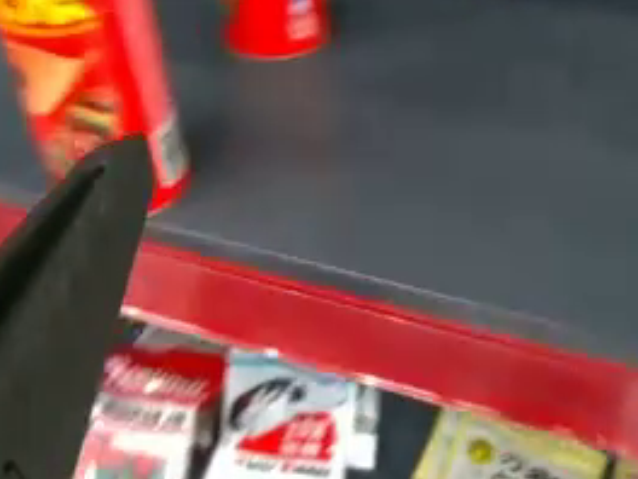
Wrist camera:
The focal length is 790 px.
- How far from the spot at pixel 269,175 is the bare shelf floor at 590,168?
- 17.0 centimetres
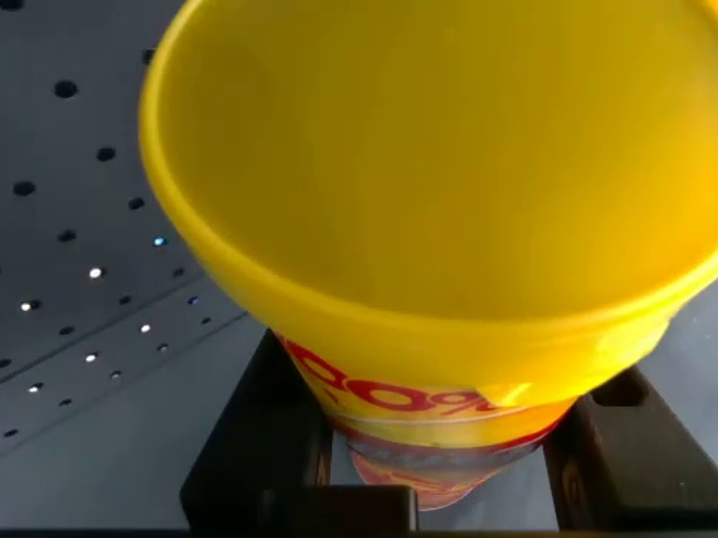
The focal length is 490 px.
- How far from the spot at pixel 56,212 is the spot at pixel 284,456?
- 17.1 centimetres
